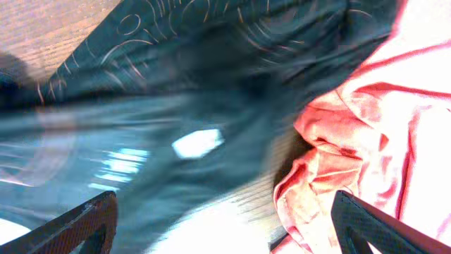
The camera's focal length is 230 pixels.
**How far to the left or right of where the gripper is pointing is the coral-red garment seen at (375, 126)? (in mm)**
Right by 175 millimetres

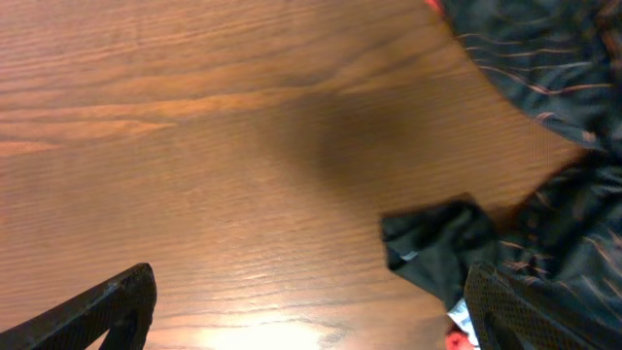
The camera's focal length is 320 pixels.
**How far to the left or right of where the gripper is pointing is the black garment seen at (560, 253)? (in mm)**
Right by 173 millimetres

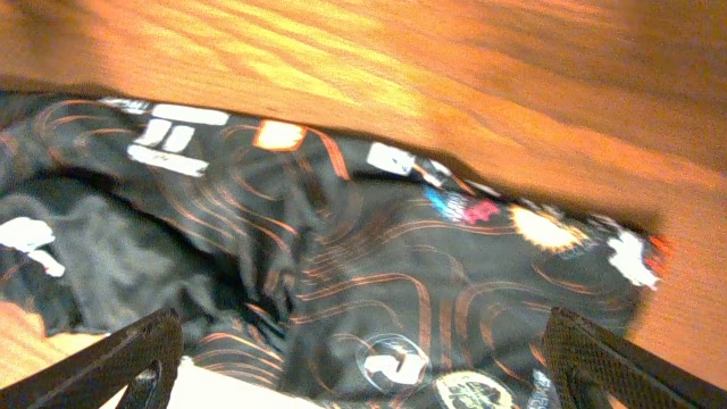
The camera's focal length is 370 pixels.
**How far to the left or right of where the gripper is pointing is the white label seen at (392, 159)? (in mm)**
Right by 19 millimetres

